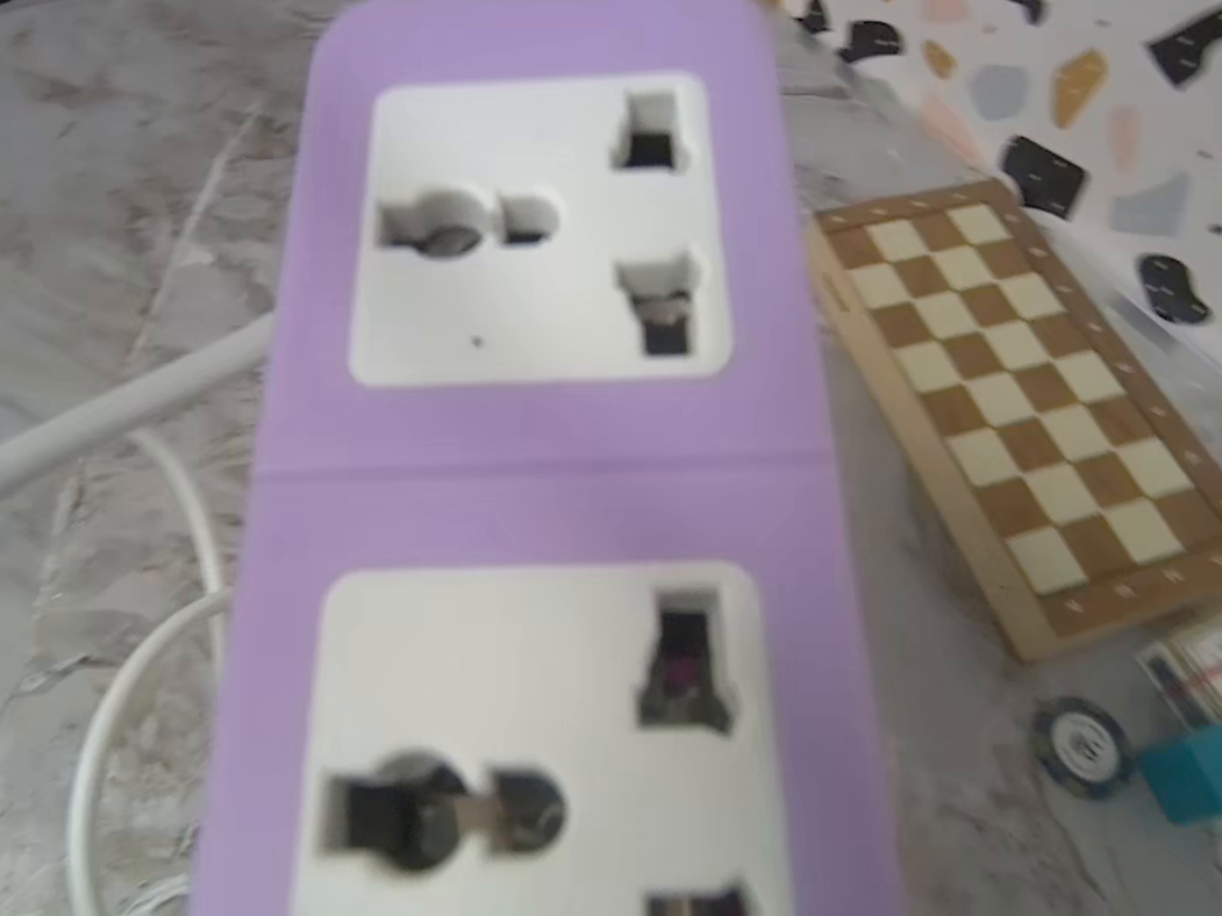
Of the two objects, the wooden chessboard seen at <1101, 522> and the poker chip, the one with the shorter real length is the poker chip.
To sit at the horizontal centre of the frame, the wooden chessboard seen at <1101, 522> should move left.
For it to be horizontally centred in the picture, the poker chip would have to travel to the left.
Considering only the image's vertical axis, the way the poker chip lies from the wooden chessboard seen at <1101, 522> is down.
